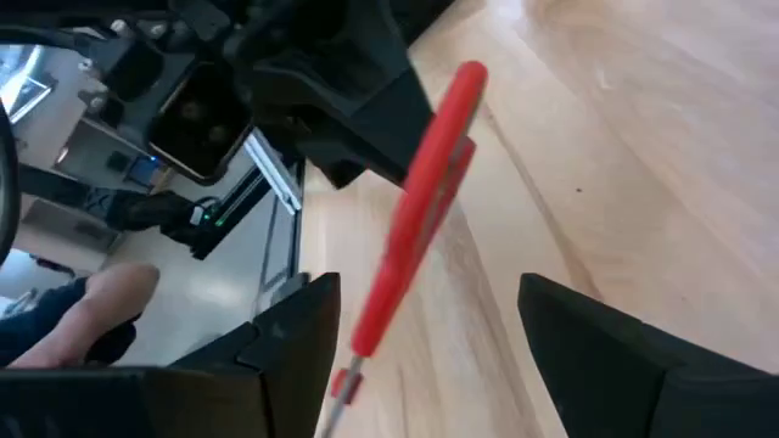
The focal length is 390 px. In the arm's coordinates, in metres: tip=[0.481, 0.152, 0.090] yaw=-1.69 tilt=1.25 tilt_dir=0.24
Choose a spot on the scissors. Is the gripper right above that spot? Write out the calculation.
Scissors: pixel (420, 207)
Going straight down, the gripper lands at: (587, 374)
Gap right in the image: about 0.008 m (as if seen from straight overhead; perspective puts the point's pixel left of the landing spot)
Gap up in the image: about 0.018 m
Image right, in the arm's axes = (cos(yaw), sin(yaw)) = (cos(-1.69), sin(-1.69)) = (-0.119, -0.993)
Image up, in the arm's axes = (-sin(yaw), cos(yaw)) = (0.993, -0.119)
Move = gap right * image right + gap up * image up = 0.008 * (-0.119, -0.993) + 0.018 * (0.993, -0.119) = (0.017, -0.010) m
Target = tip + move = (0.481, 0.152) + (0.017, -0.010) = (0.498, 0.142) m
Length of the move = sqrt(0.017^2 + (-0.010)^2) = 0.01972 m
Lined up (within 0.02 m)? 0.01972 < 0.02, so yes
